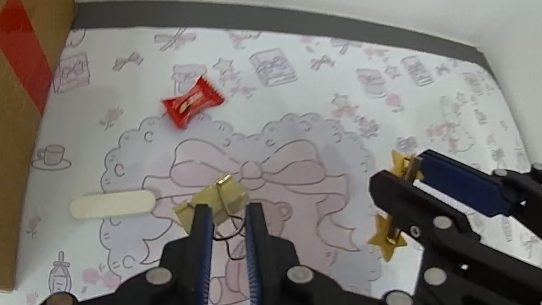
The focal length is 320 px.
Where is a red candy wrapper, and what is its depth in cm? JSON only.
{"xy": [181, 107], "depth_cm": 25.7}
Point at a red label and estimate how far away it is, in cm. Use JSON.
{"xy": [14, 33], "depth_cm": 18.2}
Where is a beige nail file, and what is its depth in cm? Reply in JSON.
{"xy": [128, 203], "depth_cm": 21.8}
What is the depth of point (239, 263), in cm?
21.4
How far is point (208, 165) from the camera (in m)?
0.248
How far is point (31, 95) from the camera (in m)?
0.221
